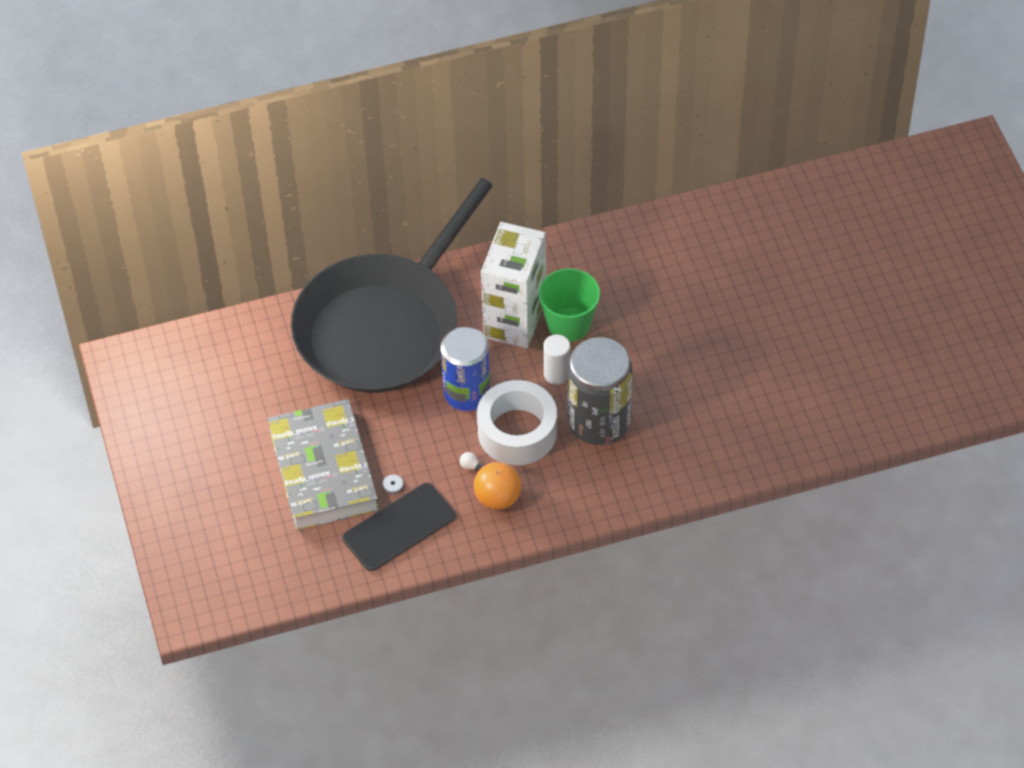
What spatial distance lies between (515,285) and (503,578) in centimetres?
75.8

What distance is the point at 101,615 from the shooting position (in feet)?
14.34

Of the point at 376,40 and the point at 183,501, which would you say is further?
the point at 376,40

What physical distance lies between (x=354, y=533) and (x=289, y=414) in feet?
0.68

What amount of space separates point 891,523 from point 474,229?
0.84 m

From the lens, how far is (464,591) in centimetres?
438.5

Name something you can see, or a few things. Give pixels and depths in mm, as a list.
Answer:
- gear (393, 485): 3769 mm
- can (465, 368): 3756 mm

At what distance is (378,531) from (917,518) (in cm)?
111.5

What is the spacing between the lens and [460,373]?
3.77m

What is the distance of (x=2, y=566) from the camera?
4425mm

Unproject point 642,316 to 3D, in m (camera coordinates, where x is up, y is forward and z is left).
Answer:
(0.098, 3.938, -0.190)

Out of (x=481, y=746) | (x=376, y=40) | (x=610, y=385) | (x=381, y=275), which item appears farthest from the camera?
(x=376, y=40)

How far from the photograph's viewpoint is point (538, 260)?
382.6 cm

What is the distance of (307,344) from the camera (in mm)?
3901

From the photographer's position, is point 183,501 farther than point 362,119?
No

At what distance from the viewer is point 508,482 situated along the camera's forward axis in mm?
3715

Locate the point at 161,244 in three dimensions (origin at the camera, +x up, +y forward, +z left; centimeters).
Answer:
(21.8, 423.6, 54.9)

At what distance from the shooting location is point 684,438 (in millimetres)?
3817
